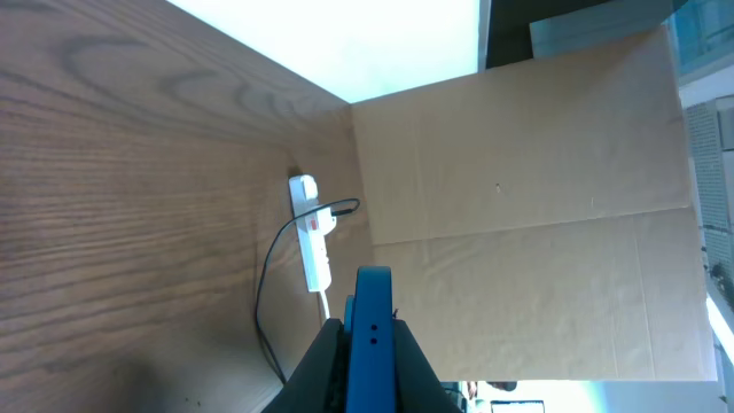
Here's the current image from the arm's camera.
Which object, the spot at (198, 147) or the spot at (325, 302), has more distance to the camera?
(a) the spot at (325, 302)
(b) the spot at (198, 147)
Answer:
a
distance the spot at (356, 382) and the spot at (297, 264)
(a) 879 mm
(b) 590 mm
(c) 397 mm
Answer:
b
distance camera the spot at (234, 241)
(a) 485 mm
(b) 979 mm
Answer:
a
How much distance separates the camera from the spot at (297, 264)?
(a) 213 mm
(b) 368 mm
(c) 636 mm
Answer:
c
